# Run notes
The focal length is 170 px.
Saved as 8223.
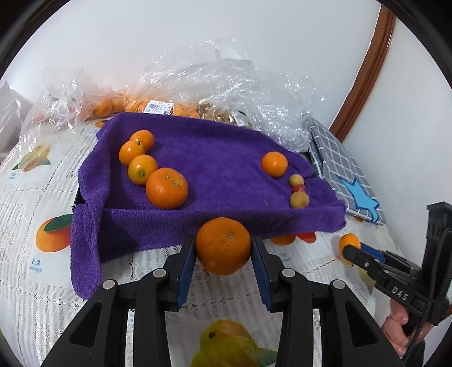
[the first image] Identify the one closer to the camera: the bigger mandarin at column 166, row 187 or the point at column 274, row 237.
The bigger mandarin at column 166, row 187.
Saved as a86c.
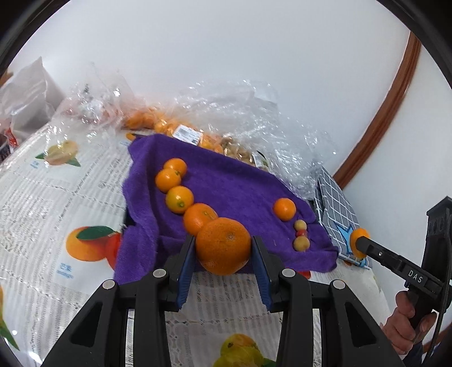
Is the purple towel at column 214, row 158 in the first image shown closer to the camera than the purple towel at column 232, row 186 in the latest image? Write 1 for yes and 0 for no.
1
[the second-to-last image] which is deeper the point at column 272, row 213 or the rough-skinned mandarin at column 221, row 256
The point at column 272, row 213.
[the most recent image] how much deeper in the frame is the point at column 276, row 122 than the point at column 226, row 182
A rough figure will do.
~7 cm.
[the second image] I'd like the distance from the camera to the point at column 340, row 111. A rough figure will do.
~46 cm.
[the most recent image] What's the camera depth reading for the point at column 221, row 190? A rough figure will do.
~29 cm.
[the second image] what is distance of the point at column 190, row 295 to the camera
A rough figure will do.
~14 cm.
